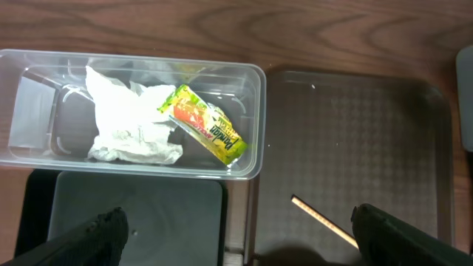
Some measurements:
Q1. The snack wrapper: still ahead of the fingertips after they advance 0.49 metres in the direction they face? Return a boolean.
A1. false

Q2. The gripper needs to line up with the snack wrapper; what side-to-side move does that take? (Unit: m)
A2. 0.052 metres left

